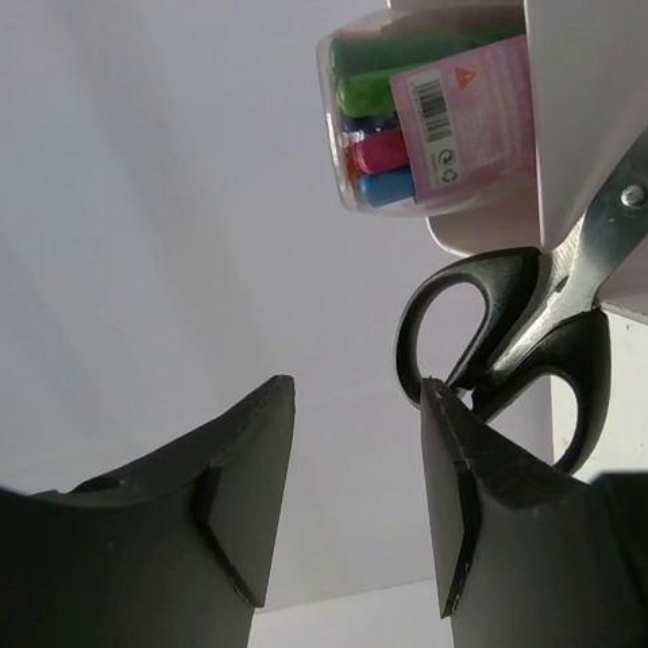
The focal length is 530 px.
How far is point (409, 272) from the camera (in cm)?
54.7
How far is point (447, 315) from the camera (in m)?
0.58
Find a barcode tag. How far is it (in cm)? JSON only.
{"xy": [428, 88], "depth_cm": 11.2}
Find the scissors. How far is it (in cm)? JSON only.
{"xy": [544, 324], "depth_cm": 12.7}
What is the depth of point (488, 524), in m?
0.07
